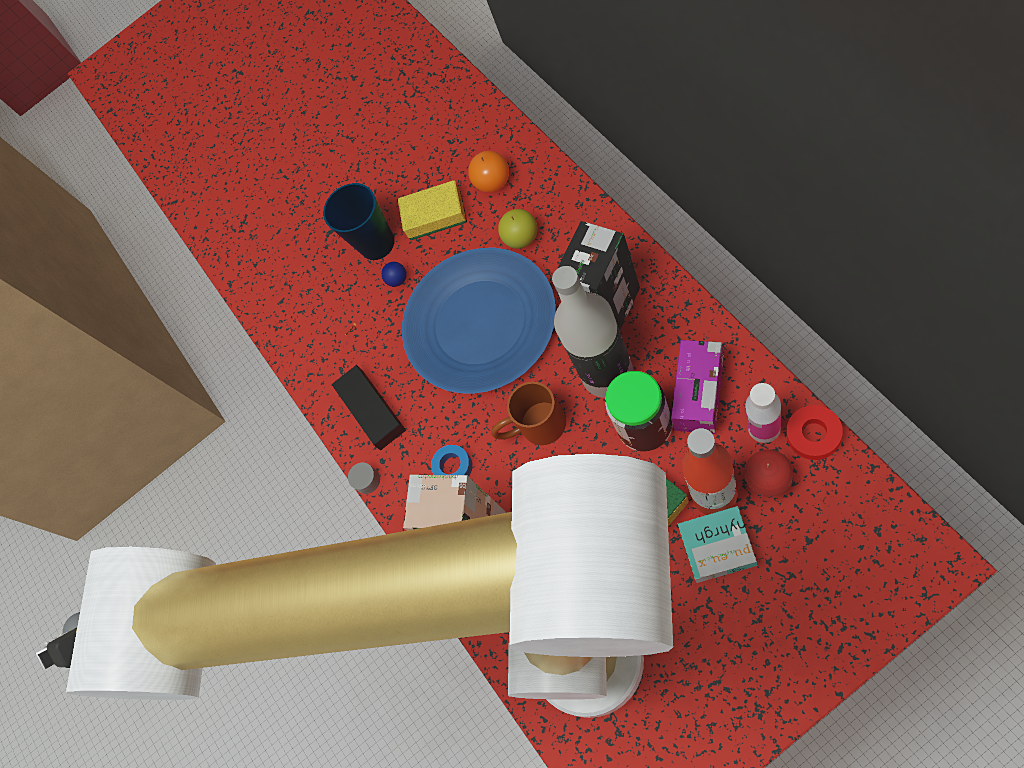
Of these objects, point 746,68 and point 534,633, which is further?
point 746,68

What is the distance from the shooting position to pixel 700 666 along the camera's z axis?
122.9cm

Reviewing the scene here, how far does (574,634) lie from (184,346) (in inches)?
83.94

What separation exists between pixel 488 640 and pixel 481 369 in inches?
15.49

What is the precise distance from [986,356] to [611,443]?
2.070 ft

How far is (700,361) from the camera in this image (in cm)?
132.0

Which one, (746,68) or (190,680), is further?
(746,68)

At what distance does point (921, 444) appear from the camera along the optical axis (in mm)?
1966

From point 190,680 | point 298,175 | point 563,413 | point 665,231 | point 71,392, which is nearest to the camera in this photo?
point 190,680

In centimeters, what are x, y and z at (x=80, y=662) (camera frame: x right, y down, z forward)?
(-36.0, 23.2, 81.2)

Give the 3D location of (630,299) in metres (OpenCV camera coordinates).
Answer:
(0.173, -0.123, 1.420)

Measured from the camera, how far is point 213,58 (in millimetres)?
1847

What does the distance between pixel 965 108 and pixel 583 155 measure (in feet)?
4.454

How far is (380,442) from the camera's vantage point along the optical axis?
1435 millimetres

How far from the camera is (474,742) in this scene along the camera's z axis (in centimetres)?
197.6

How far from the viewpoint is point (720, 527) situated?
4.129ft

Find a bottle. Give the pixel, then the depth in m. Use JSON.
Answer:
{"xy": [709, 473], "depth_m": 1.147}

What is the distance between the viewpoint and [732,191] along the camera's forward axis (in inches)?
76.71
